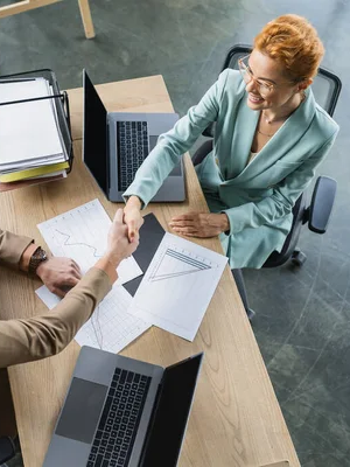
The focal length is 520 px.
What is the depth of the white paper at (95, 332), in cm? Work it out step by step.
Edges: (35, 291), (150, 326)
Real size: about 36.6 cm
Apparent size = sqrt((150 - 35)^2 + (326 - 291)^2) = 120 px
Depth = focal length * real size / apparent size = 520 * 36.6 / 120 = 158.6 cm
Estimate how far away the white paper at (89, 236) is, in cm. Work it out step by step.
Edges: (75, 207), (119, 284)
Real size: about 29.5 cm
Apparent size = sqrt((119 - 75)^2 + (284 - 207)^2) = 89 px
Depth = focal length * real size / apparent size = 520 * 29.5 / 89 = 172.4 cm
